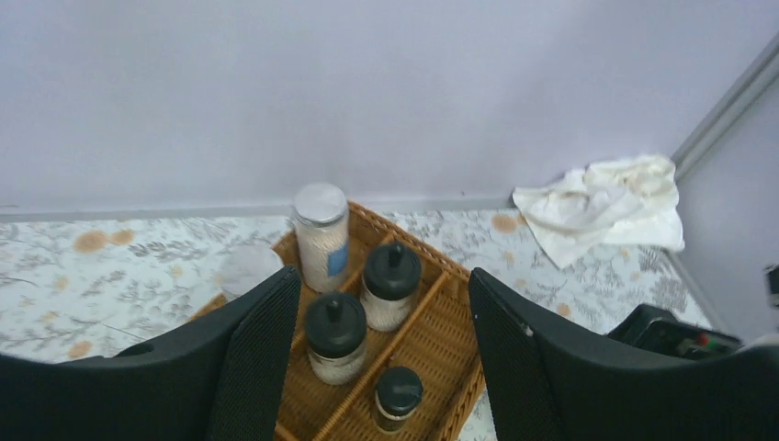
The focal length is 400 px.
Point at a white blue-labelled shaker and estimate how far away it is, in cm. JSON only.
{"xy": [321, 234], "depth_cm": 42.2}
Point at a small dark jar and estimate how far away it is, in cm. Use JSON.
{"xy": [398, 396], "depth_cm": 34.9}
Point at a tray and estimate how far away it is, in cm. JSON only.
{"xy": [455, 363], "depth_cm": 48.1}
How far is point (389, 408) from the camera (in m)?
0.35
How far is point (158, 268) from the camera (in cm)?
52.9
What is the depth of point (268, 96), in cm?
48.1
